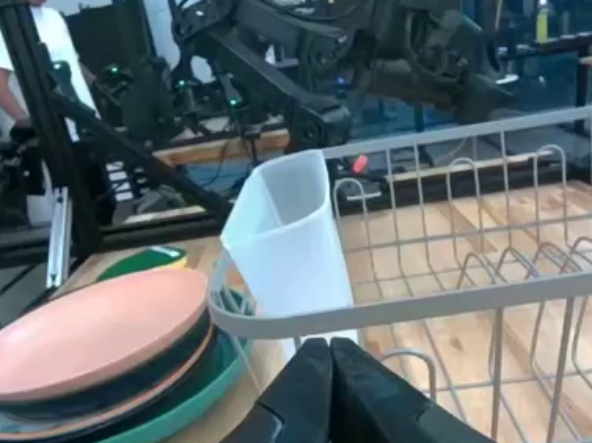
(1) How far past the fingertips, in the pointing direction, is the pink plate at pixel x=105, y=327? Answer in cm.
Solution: 31.1 cm
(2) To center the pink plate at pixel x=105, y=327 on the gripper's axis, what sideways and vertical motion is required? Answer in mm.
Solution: left by 178 mm, down by 148 mm
